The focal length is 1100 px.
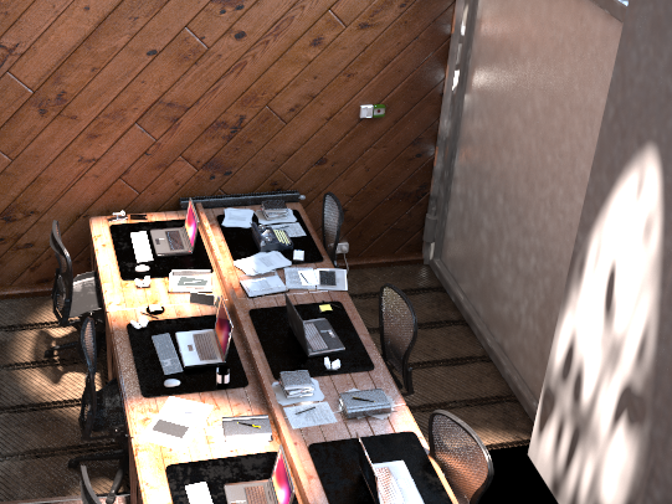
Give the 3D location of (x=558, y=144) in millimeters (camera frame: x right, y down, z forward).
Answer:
(1498, -721, 7542)

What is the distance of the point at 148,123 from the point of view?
8592 millimetres

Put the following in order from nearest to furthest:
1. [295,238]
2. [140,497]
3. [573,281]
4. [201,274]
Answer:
[140,497], [573,281], [201,274], [295,238]

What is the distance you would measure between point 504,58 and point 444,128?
3.78 feet

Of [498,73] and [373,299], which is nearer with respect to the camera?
[498,73]

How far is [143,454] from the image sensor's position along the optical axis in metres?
6.36

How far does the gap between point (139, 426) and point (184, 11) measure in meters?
3.28

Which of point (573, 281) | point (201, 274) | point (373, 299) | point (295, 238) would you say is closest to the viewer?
point (573, 281)

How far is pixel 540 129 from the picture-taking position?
7771 millimetres

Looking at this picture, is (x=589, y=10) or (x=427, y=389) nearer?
(x=589, y=10)

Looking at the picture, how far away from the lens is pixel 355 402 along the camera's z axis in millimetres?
6848

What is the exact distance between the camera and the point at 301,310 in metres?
7.78

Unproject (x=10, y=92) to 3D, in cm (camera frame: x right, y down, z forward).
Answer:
(-242, -118, 817)

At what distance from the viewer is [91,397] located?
6.84 meters

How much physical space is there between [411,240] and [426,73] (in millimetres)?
1561

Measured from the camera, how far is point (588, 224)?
655 centimetres

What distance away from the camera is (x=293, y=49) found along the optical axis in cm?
862

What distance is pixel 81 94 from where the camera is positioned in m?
8.33

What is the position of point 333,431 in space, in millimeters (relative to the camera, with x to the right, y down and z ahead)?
(-15, 1095, 6677)

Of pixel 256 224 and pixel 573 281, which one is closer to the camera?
pixel 573 281

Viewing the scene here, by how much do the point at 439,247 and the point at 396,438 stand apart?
11.0ft

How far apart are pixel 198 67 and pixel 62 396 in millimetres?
2691

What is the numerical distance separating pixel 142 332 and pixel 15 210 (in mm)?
1944
